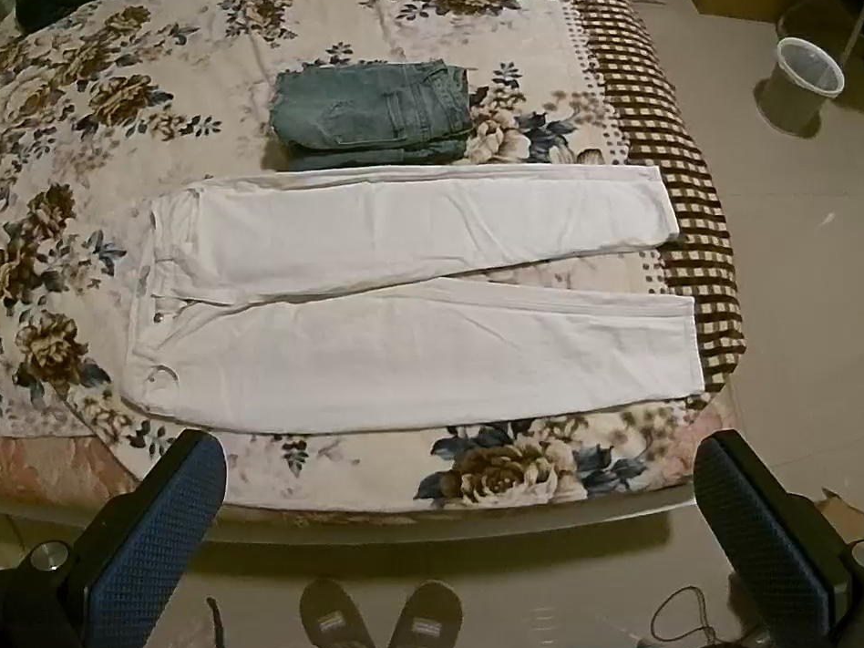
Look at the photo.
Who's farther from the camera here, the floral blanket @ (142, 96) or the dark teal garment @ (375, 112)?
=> floral blanket
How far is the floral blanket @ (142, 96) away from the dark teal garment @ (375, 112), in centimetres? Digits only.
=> 55.4
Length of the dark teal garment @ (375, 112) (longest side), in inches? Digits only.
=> 12.5
